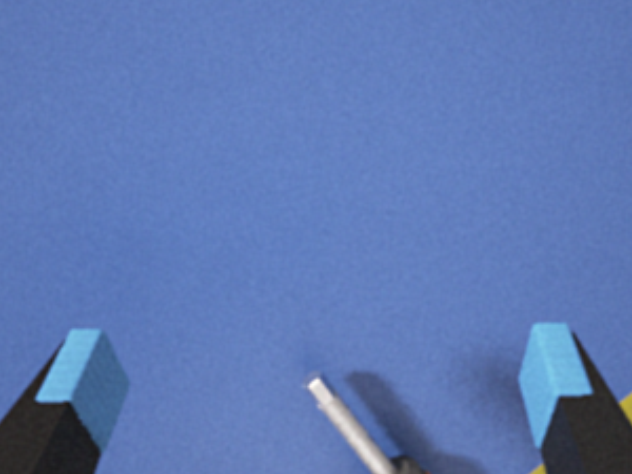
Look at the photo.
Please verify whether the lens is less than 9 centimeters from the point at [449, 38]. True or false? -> False
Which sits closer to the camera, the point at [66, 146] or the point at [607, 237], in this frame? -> point at [66, 146]
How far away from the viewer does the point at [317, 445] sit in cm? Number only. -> 21.4
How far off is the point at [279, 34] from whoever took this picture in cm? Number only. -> 17.4
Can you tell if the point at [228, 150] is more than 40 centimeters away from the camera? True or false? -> False
